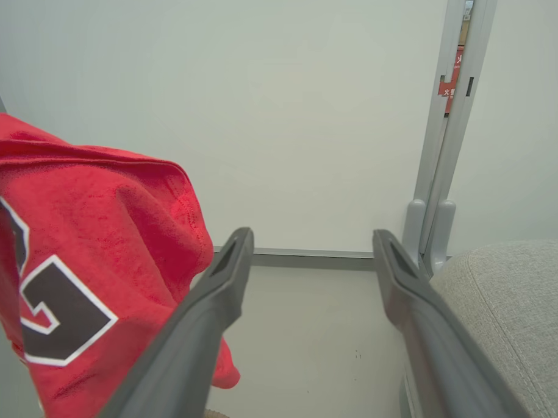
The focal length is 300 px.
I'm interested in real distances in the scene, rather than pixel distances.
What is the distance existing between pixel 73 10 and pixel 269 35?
38.9cm

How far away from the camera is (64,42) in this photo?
629 mm

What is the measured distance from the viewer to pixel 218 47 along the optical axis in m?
0.589

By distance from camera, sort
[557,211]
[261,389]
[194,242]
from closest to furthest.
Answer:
[194,242] < [261,389] < [557,211]

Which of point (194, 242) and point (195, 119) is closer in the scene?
point (194, 242)

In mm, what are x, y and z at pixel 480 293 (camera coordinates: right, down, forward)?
(217, 92, 305)

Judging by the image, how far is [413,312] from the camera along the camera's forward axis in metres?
0.072

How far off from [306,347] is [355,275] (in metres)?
0.257

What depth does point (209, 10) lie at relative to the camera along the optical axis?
1.836 feet

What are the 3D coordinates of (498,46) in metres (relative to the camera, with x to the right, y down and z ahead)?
(0.396, -0.295, 0.505)

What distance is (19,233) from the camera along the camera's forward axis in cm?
15.0

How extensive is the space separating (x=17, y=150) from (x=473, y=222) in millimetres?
790

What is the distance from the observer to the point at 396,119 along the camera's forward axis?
0.598 meters

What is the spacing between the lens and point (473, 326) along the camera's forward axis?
0.941 feet

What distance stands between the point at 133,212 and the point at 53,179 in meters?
0.047

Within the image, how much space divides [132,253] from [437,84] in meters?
0.604

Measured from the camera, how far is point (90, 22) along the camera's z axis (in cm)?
60.4

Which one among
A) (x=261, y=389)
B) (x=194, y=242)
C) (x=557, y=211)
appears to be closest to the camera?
(x=194, y=242)

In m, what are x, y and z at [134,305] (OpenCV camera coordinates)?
(-0.075, 0.051, 0.161)

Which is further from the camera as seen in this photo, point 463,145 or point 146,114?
point 146,114

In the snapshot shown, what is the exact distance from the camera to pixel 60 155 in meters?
0.172

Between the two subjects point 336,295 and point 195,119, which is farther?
point 336,295

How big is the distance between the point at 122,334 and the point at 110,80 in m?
0.662
